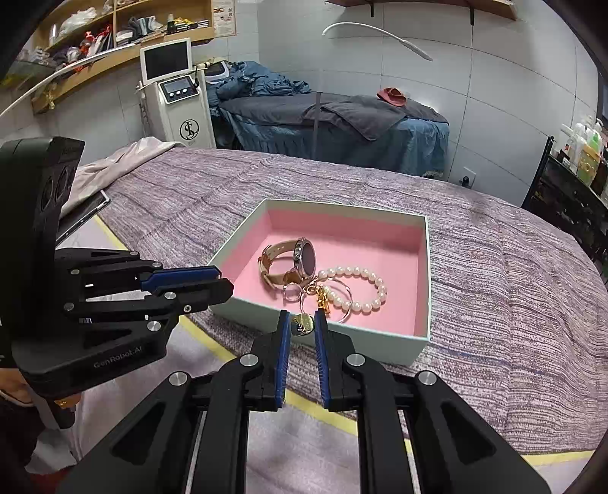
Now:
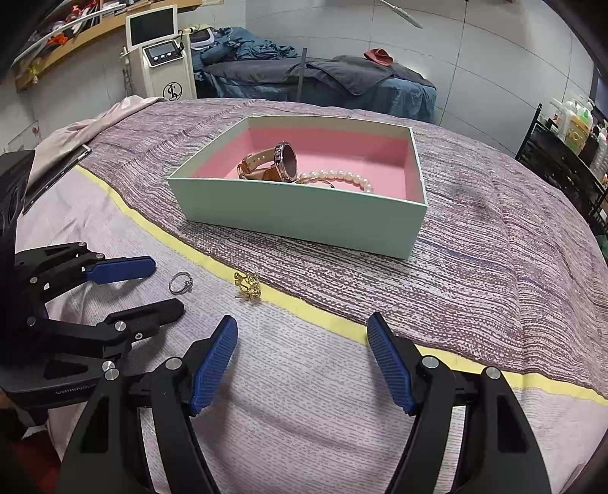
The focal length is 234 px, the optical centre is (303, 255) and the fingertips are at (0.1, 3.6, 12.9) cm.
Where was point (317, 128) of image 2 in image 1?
[335, 215]
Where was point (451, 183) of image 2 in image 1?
[462, 268]
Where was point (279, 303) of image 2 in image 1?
[300, 406]
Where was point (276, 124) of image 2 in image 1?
[294, 208]
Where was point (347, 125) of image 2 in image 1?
[363, 213]
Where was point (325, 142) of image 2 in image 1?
[342, 229]
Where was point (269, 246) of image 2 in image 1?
[291, 352]
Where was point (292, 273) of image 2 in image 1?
[311, 381]
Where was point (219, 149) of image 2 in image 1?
[242, 238]
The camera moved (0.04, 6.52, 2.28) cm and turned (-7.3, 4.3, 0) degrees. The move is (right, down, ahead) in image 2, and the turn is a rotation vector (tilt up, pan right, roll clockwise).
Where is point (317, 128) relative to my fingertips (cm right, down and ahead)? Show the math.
Same point in image 1: (335, 215)
Lens distortion: too large to triangulate
Estimated depth ~ 23.7 cm
Right of the camera ~ 1.6 cm
Down from the camera ~ -14.5 cm
From the fingertips = (right, down, depth) - fingertips = (1.6, -14.5, 23.7) - (0.1, 3.6, 12.9) = (1.5, -18.1, 10.8) cm
Between the fingers? no
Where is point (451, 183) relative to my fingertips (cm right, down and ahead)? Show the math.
Same point in image 1: (462, 268)
Lens distortion: too large to triangulate
Estimated depth ~ 21.4 cm
Right of the camera ~ 16.5 cm
Down from the camera ~ -8.1 cm
From the fingertips = (right, down, depth) - fingertips = (16.5, -8.1, 21.4) - (0.1, 3.6, 12.9) = (16.4, -11.7, 8.5) cm
Between the fingers? no
